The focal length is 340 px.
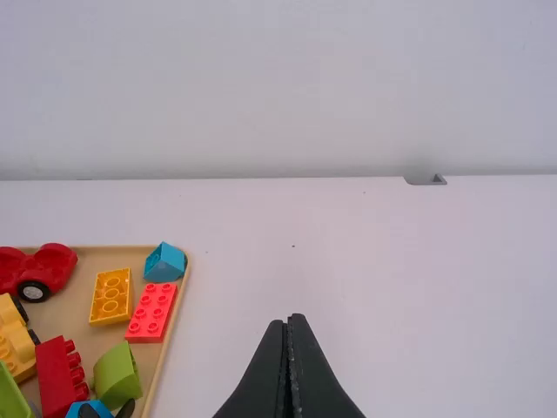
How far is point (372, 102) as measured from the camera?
53.3 centimetres

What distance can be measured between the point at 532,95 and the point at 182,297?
60.0cm

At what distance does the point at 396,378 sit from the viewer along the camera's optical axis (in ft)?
0.90

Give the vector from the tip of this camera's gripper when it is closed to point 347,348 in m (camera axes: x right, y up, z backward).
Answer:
(0.054, -0.086, -0.204)

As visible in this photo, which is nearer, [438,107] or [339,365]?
[339,365]

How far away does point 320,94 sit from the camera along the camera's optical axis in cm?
52.4

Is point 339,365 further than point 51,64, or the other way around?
point 51,64

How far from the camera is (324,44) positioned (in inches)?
19.13

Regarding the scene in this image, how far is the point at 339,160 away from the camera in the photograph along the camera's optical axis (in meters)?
0.58

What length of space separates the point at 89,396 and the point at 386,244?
335 mm

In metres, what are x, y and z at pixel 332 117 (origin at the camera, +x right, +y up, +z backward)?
(0.074, 0.151, -0.544)

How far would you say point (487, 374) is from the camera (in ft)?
0.91

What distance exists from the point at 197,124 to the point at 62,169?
247mm

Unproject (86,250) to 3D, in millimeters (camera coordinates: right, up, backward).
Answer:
(-233, -44, -394)

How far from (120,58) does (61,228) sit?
0.25 m

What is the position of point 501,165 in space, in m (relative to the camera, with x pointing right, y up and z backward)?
(0.384, 0.084, -0.599)

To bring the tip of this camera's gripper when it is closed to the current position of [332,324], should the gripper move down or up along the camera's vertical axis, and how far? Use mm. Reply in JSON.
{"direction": "down", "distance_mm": 71}

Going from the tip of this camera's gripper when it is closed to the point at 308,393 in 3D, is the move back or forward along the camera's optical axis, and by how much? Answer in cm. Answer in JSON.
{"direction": "back", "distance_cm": 3.8}

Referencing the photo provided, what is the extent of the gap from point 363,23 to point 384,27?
0.03 meters

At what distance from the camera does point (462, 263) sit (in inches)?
15.43

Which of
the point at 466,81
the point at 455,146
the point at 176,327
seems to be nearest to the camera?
the point at 176,327

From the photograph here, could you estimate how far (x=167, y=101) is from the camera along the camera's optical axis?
20.36 inches

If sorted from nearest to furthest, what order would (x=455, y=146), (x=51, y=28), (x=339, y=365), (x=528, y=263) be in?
1. (x=339, y=365)
2. (x=528, y=263)
3. (x=51, y=28)
4. (x=455, y=146)

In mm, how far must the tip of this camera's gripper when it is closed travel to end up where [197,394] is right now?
212

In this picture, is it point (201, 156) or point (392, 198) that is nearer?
point (392, 198)

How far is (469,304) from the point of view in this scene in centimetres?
34.1

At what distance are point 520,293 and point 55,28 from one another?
65.6 centimetres
